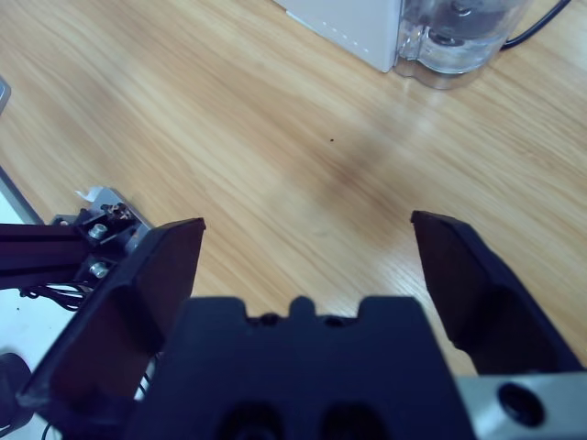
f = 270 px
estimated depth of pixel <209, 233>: 12 in
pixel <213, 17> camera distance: 12 in
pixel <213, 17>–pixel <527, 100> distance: 13 in
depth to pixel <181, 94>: 12 in
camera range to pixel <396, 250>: 10 in
